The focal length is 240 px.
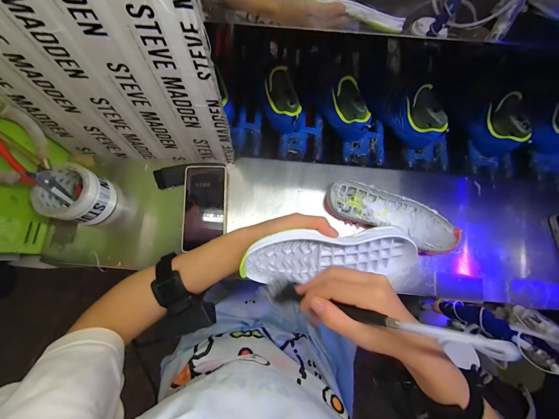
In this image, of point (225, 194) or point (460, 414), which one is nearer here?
point (460, 414)

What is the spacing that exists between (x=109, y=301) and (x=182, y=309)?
8.9 centimetres

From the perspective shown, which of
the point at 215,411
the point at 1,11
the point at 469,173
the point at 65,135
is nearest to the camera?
the point at 215,411

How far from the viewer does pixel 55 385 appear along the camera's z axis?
20.9cm

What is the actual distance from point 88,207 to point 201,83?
299mm

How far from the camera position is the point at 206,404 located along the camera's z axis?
232mm

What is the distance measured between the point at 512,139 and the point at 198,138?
0.600m

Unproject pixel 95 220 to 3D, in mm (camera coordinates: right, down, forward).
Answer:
(-341, 20, 450)

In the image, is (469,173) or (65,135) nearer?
(65,135)

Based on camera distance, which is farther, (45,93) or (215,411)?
(45,93)

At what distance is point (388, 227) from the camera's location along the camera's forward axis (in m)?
0.329

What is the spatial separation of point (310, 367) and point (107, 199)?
49.3 centimetres

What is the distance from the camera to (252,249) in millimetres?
294

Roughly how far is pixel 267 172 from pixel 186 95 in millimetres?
212

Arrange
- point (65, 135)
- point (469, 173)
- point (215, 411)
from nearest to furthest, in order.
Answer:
point (215, 411) → point (65, 135) → point (469, 173)

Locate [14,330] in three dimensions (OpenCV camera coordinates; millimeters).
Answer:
(-528, 242, 485)

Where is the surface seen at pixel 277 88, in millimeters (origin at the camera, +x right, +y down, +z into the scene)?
(-4, -248, 499)

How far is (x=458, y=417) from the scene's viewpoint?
243 millimetres

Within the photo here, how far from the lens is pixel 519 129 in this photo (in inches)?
18.06

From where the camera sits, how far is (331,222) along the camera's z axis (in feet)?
1.547

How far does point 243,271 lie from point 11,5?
1.194 ft

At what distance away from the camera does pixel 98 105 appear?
1.193 feet

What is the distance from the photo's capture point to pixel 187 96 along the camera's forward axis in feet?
1.096
